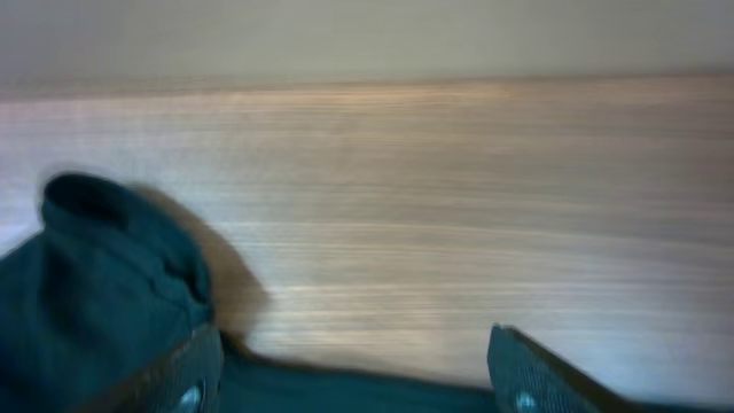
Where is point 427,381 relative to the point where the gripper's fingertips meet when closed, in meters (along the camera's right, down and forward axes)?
(0.038, 0.070, 0.126)

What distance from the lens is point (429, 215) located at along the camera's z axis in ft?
0.811

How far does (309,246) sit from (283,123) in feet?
0.300

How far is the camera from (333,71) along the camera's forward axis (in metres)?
0.263

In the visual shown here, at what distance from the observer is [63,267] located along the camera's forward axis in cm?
23.9

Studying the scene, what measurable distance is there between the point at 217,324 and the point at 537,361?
21.0 centimetres

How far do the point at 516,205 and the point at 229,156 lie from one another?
7.86 inches

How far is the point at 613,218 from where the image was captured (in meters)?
0.243

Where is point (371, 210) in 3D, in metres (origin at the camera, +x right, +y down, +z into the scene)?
(0.005, 0.004, 0.249)

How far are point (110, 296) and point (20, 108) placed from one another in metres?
0.168

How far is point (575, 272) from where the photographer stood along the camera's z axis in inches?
9.26

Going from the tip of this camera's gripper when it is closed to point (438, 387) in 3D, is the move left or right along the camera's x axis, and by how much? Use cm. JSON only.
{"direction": "right", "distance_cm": 4.5}

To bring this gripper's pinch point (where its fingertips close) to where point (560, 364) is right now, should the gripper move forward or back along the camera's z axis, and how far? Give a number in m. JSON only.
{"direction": "back", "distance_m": 0.025}

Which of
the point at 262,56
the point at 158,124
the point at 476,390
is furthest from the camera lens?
the point at 158,124

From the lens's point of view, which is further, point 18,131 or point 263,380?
point 18,131

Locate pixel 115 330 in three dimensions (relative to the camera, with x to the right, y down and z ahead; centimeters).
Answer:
(-15.5, 7.8, 23.0)

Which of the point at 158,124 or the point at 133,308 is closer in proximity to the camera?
the point at 133,308

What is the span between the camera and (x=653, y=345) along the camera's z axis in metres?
0.223

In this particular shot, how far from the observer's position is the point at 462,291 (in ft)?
0.768

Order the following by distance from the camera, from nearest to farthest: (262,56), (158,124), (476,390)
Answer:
(476,390), (262,56), (158,124)

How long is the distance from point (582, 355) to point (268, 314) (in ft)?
0.633

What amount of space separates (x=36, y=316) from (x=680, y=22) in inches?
17.26

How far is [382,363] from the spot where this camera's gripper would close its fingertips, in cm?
14.4

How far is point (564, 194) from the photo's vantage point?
24.8 cm

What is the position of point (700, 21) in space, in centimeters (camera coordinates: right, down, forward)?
(20.7, -11.3, 22.8)

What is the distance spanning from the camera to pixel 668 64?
26.9 centimetres

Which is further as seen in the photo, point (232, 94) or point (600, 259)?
point (232, 94)
